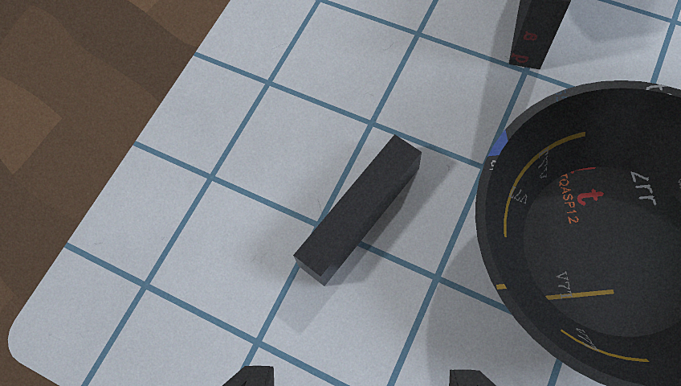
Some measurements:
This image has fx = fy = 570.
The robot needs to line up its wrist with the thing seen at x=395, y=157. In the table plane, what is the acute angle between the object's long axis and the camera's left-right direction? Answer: ~51 degrees
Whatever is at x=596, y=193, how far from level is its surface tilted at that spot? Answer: ~0 degrees
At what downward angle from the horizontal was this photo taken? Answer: ~68 degrees
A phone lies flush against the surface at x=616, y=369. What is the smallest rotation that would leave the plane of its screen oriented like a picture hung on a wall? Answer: ~32 degrees
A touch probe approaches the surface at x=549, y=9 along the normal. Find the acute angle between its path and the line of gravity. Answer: ~90 degrees
